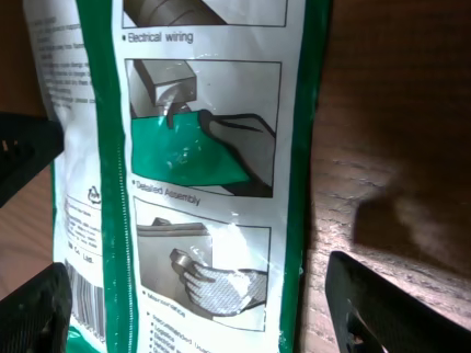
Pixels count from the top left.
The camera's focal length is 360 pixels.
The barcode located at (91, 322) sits 99 mm from the gripper's fingertips.
